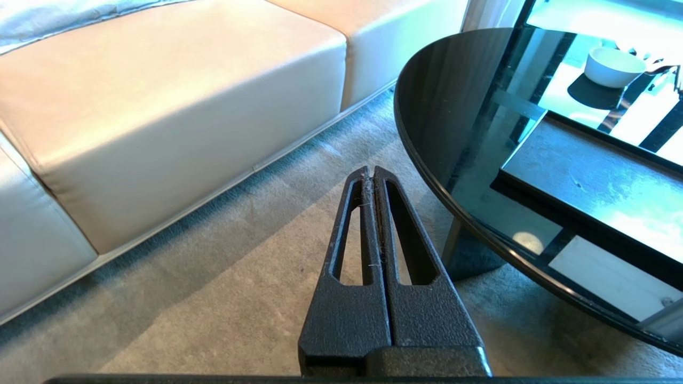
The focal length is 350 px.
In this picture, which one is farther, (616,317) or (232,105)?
(232,105)

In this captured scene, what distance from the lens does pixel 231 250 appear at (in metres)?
0.944

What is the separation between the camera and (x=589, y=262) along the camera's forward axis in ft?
1.514

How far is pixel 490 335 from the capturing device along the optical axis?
825 millimetres

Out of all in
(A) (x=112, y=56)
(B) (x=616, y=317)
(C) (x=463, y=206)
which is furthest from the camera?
(A) (x=112, y=56)

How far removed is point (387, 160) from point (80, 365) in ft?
3.238

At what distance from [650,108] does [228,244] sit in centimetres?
104.1

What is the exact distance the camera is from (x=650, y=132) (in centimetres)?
68.1

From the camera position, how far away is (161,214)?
30.76 inches

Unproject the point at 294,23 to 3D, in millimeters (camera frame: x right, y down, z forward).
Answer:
(-139, -502, 979)

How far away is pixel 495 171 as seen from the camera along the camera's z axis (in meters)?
0.573

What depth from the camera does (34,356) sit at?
740 mm

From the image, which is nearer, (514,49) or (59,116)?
(59,116)

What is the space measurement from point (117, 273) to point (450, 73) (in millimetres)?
939

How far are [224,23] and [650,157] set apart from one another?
38.62 inches

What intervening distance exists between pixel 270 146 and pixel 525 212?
26.43 inches

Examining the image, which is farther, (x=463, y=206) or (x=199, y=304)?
(x=199, y=304)

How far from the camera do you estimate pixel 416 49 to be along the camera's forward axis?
1349mm

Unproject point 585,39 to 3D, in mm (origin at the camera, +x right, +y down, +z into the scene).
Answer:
(680, -457, 978)

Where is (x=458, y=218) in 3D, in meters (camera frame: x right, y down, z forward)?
(0.167, 0.026, 0.510)

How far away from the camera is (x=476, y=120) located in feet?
2.197

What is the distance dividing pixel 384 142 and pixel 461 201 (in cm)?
81.3

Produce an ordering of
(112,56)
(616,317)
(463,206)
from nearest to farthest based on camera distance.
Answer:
(616,317) → (463,206) → (112,56)
